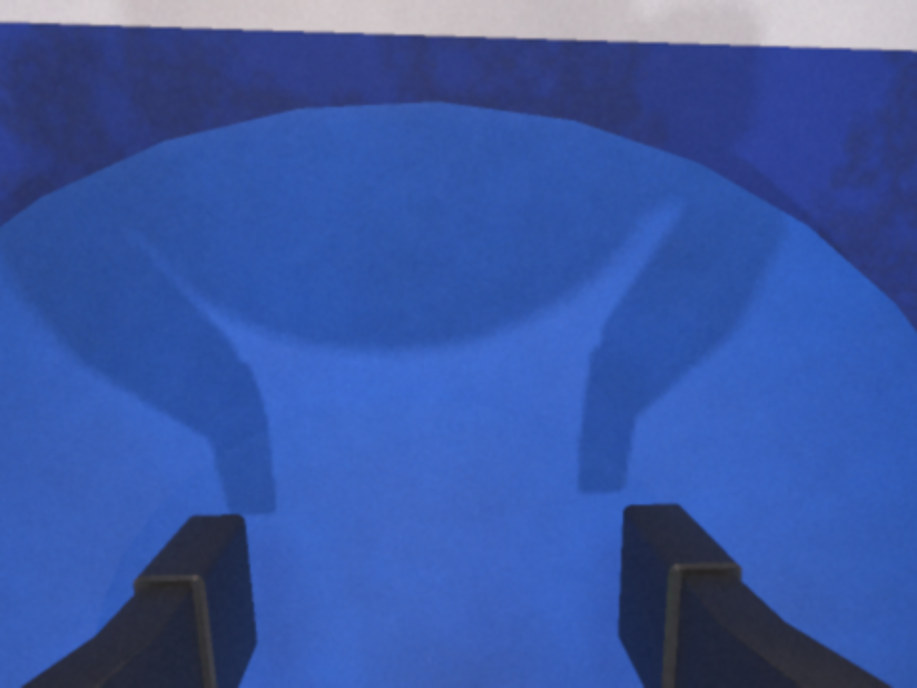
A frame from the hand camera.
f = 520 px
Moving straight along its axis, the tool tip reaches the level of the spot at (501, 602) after 2.5 centimeters.
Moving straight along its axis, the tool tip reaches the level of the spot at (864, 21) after 3.0 centimeters.
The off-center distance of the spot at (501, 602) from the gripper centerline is 1.6 centimeters to the right.
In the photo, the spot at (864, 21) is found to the right of the gripper.
